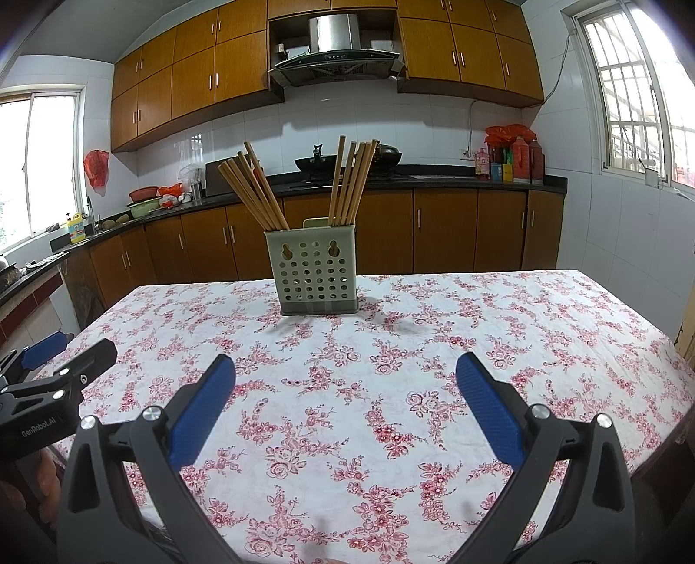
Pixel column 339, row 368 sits 31 cm from the camera.
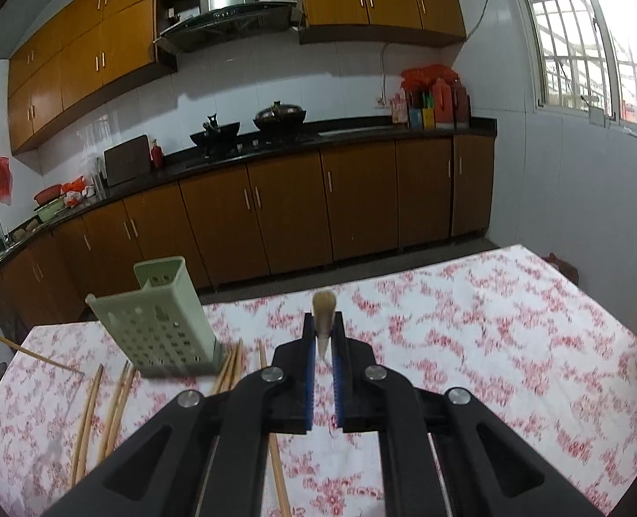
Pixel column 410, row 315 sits 37 cm from the camera.
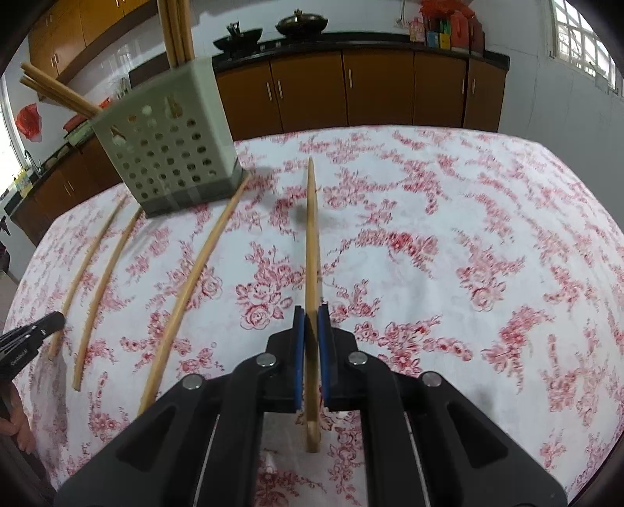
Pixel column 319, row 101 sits 113 cm from the camera.
